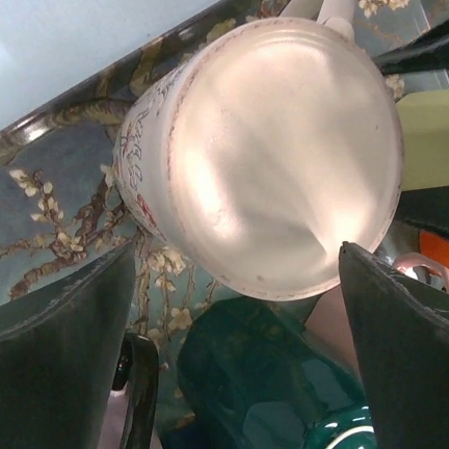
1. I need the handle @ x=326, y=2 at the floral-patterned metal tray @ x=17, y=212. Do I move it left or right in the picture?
left
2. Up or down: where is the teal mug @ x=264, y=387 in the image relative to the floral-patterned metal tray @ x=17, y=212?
down
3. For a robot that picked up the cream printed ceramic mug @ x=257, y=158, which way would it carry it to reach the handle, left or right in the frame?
right
